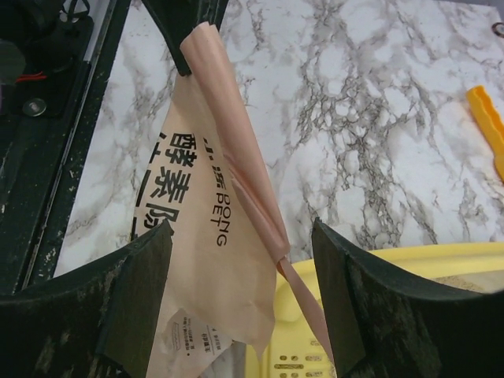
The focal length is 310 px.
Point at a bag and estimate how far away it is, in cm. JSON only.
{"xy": [205, 295], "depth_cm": 19.6}
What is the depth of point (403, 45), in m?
0.55
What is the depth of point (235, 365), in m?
0.33
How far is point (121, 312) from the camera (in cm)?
9.4
